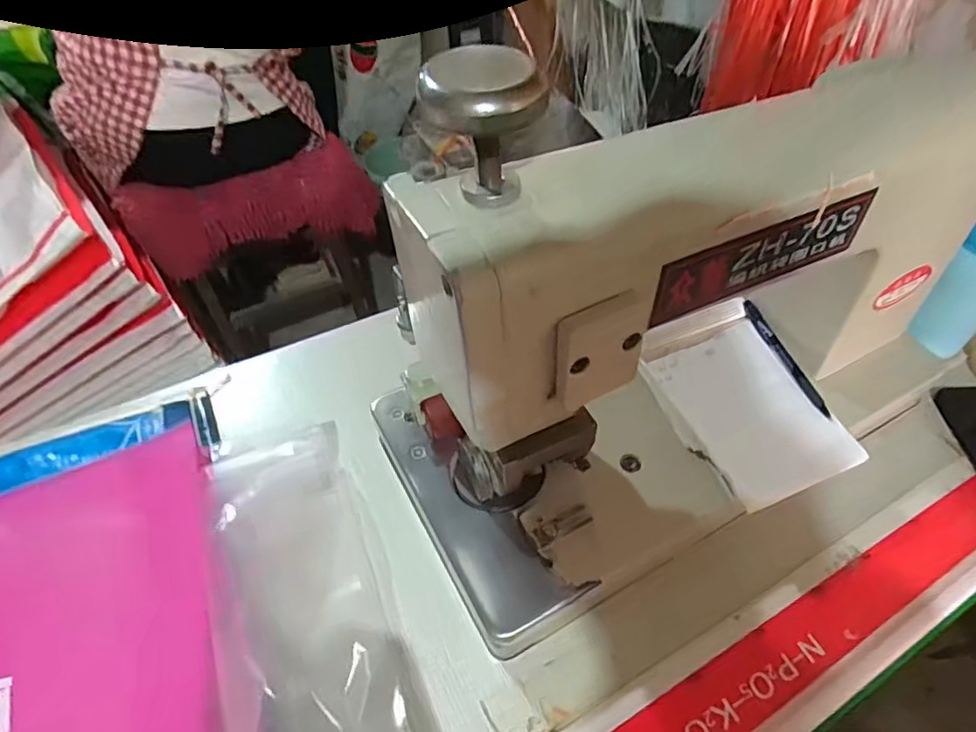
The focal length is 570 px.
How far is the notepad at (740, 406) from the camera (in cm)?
51.5
